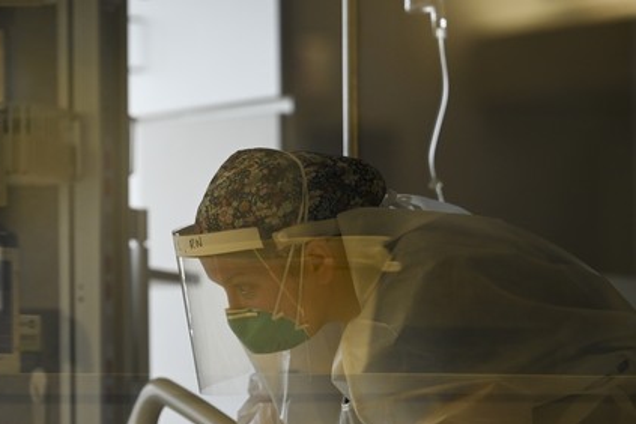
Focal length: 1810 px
Can u tell how long the camouflage scrub cap is
Answer: 0.25 m
Between the green surgical mask at <265, 331> and the camouflage scrub cap at <281, 190>, how far is it?
Answer: 0.20 m
Give me the range from the camera to the camouflage scrub cap.
Answer: 2.47 m
From this vantage point, how far off is the green surgical mask?
Answer: 2.53 m
